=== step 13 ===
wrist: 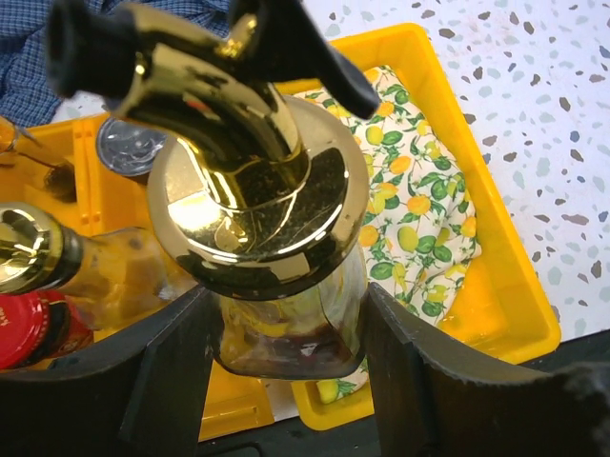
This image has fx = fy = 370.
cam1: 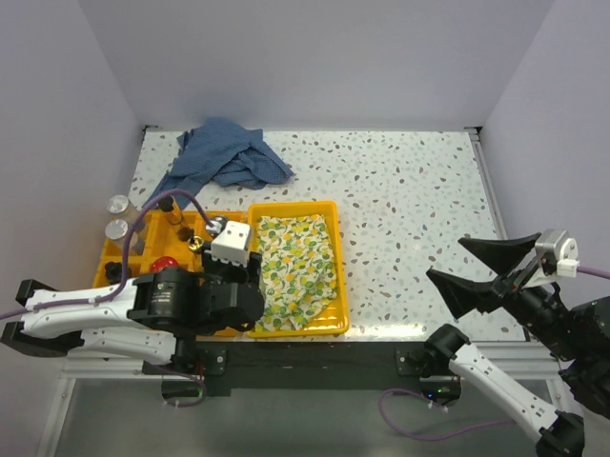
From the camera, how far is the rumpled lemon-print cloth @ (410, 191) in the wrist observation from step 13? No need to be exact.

From the lens, the rumpled lemon-print cloth @ (410, 191) in the wrist observation from step 13 is about 37 cm away.

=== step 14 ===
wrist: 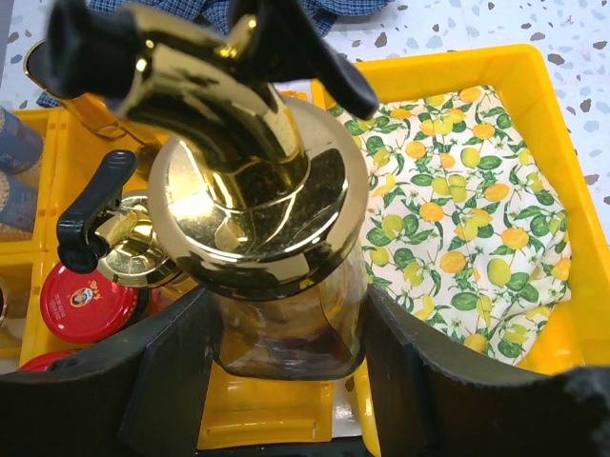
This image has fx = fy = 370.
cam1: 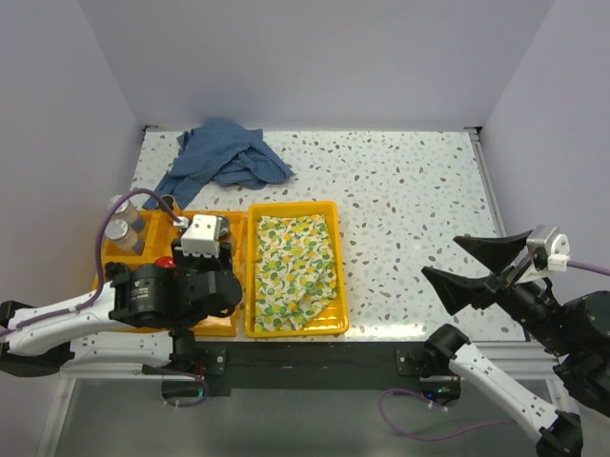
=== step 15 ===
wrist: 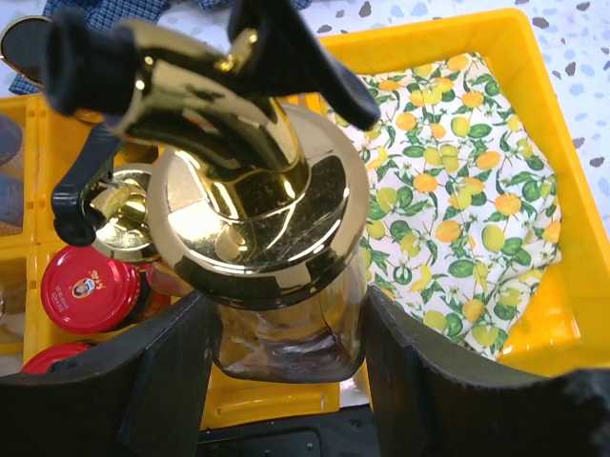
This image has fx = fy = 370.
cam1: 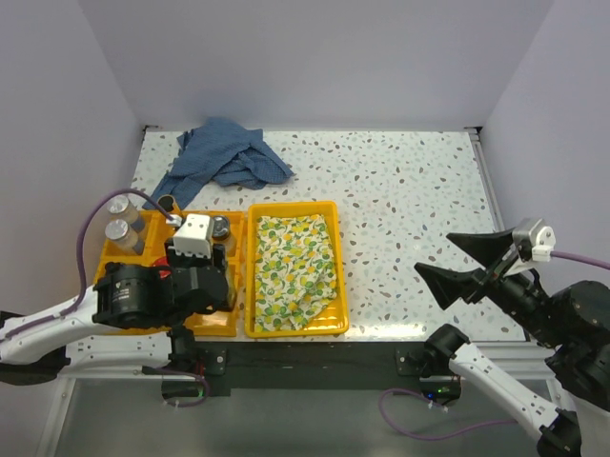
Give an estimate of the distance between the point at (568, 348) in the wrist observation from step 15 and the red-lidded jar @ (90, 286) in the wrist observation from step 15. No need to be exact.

The segment joining the point at (568, 348) in the wrist observation from step 15 and the red-lidded jar @ (90, 286) in the wrist observation from step 15 has a length of 43 cm.

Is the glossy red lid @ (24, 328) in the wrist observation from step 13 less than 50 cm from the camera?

Yes

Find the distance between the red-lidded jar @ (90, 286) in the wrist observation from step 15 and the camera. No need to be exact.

From the lens, the red-lidded jar @ (90, 286) in the wrist observation from step 15 is about 25 cm away.

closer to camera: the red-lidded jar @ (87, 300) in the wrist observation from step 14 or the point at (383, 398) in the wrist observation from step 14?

Of the red-lidded jar @ (87, 300) in the wrist observation from step 14 and the point at (383, 398) in the wrist observation from step 14, the camera is closer to the point at (383, 398) in the wrist observation from step 14.

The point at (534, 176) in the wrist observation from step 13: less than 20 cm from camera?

No

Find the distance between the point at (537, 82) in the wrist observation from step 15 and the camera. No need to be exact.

The camera is separated from the point at (537, 82) in the wrist observation from step 15 by 37 cm.

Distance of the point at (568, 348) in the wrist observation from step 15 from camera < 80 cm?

Yes

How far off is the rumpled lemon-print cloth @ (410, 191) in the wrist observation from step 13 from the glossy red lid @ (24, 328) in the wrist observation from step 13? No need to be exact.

The estimated distance from the rumpled lemon-print cloth @ (410, 191) in the wrist observation from step 13 to the glossy red lid @ (24, 328) in the wrist observation from step 13 is 34 cm.

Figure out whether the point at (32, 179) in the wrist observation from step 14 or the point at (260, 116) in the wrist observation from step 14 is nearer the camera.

Of the two, the point at (260, 116) in the wrist observation from step 14 and the point at (32, 179) in the wrist observation from step 14, the one nearest the camera is the point at (260, 116) in the wrist observation from step 14.

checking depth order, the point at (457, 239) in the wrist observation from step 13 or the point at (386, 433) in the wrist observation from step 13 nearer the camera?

From the camera's viewpoint, the closer of the point at (457, 239) in the wrist observation from step 13 and the point at (386, 433) in the wrist observation from step 13 is the point at (386, 433) in the wrist observation from step 13.

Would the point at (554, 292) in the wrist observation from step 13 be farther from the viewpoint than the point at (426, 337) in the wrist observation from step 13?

Yes

